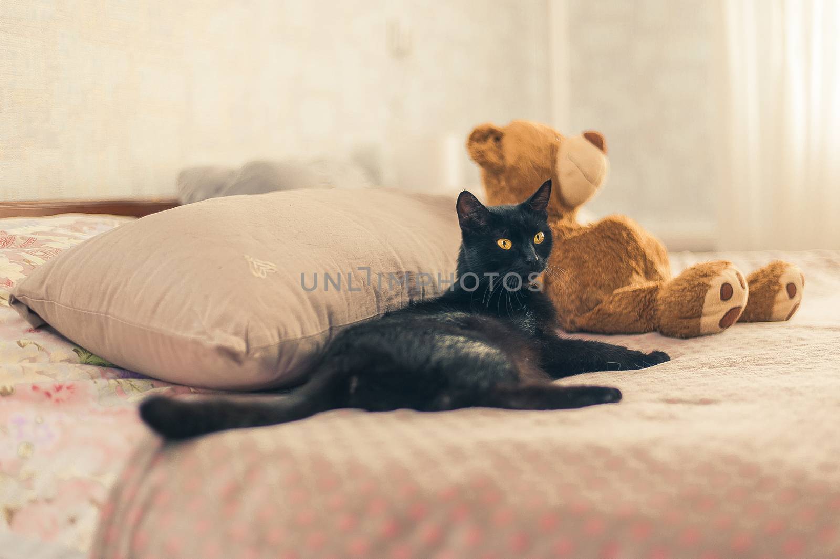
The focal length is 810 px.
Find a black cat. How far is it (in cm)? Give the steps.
Position in the image: (443, 344)
Endpoints: (153, 428), (661, 352)
Size in pixels = √((661 - 153)² + (428 - 352)²) = 514 px
True size ≈ 54.0 cm
Distance = focal length × true size / size in pixels = 810 × 54.0 / 514 = 85.1 cm
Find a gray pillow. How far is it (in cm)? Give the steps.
Position in the image: (245, 283)
Endpoints: (30, 320), (457, 242)
Size in pixels = √((457 - 30)² + (320 - 242)²) = 434 px
True size ≈ 48.5 cm
Distance = focal length × true size / size in pixels = 810 × 48.5 / 434 = 90.5 cm
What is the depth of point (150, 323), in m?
0.85
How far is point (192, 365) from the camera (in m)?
0.84
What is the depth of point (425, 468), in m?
0.68
